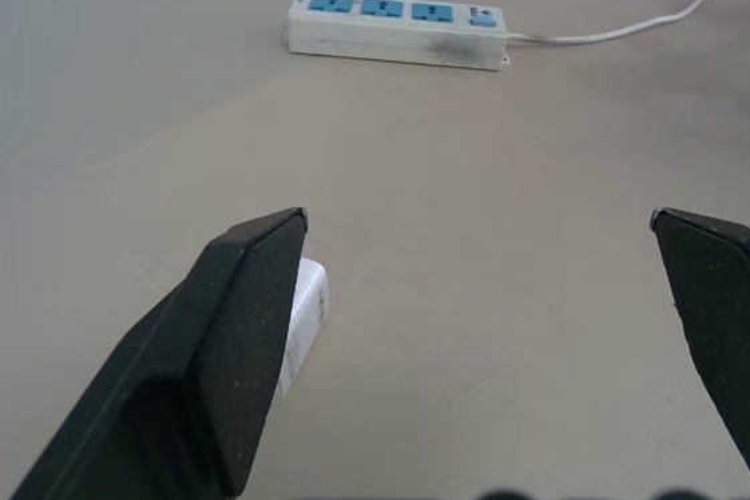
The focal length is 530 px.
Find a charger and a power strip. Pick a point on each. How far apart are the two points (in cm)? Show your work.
Charger: at (305, 306), depth ≈ 20.4 cm
Power strip: at (397, 27), depth ≈ 40.1 cm
Gap in the image plane ≈ 17.1 cm
Depth gap = 40.1 - 20.4 = 19.7 cm
Straight-line distance = sqrt(gap in the image plane^2 + depth gap^2) = sqrt(17.1^2 + 19.7^2) = 26.1 cm
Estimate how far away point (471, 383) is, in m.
0.223
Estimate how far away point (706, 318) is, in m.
0.084
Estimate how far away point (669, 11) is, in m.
0.549
